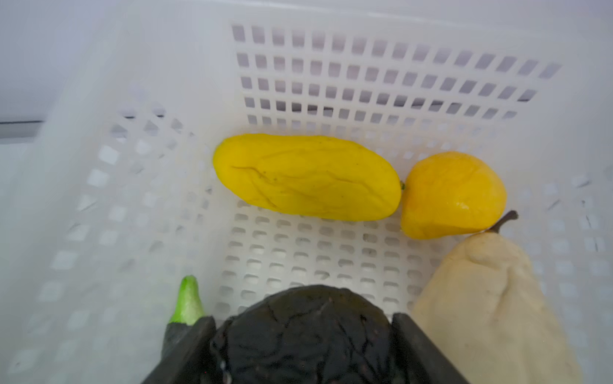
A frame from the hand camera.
I'm wondering how far the point at (41,167) is from the point at (194,42). In millimetres, please. -> 83
Tell me if the point at (486,155) is beyond 100 mm from the camera. -> Yep.
Say which is nearer to the lens: the point at (237,233) or the point at (41,167). -> point at (41,167)
Tell me the distance from the camera to the point at (99,255). In millimetres, please. -> 106
Kindly provide the distance between the point at (221,79) and the point at (341,319). In millimetres, please. -> 135
the point at (221,79) vs the point at (194,42), which is further away -> point at (221,79)
Estimate depth: the point at (341,319). In millimetres, please. -> 82
